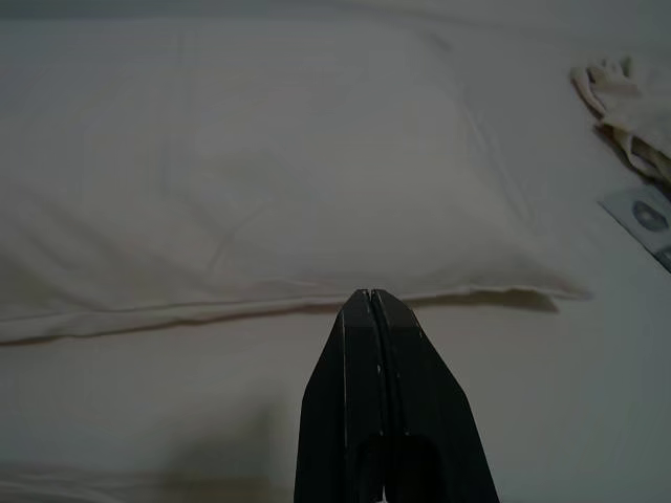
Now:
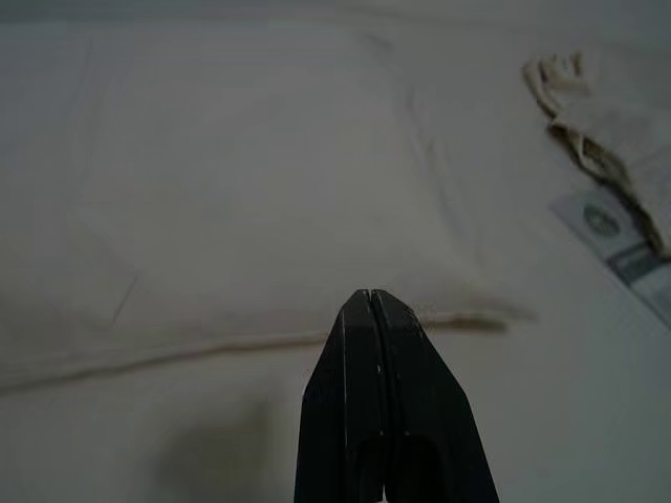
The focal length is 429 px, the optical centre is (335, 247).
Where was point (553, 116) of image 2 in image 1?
[600, 117]
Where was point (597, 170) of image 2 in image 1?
[645, 168]
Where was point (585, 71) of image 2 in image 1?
[634, 74]
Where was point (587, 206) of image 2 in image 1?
[636, 203]
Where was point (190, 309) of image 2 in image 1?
[278, 265]
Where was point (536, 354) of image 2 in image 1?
[589, 334]
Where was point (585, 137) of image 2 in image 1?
[634, 136]
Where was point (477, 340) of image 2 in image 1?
[533, 317]
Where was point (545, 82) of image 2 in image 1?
[593, 84]
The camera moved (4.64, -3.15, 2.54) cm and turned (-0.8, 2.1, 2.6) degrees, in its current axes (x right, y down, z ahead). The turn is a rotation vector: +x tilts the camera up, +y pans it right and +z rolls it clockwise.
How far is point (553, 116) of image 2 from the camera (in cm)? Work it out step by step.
Same point in image 1: (600, 117)
Lens distortion: small
Without the rotation = (600, 117) rotated by (0.8, -2.1, -2.6) degrees = (574, 102)
Parallax in x = 574 - 553 = 21 px
Pixels from centre = 574 - 335 = 239 px
Depth = (focal length * move right - pixels from centre * move ahead) / parallax = (429 * 4.64 - 239 * 2.54) / 21 = (1990.56 - 607.06) / 21 = 1383.5 / 21 = 65.9 cm
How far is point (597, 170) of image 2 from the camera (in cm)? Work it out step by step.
Same point in image 1: (645, 168)
Lens distortion: small
Without the rotation = (645, 168) rotated by (0.8, -2.1, -2.6) degrees = (619, 151)
Parallax in x = 619 - 597 = 22 px
Pixels from centre = 619 - 335 = 284 px
Depth = (focal length * move right - pixels from centre * move ahead) / parallax = (429 * 4.64 - 284 * 2.54) / 22 = (1990.56 - 721.36) / 22 = 1269.2 / 22 = 57.7 cm
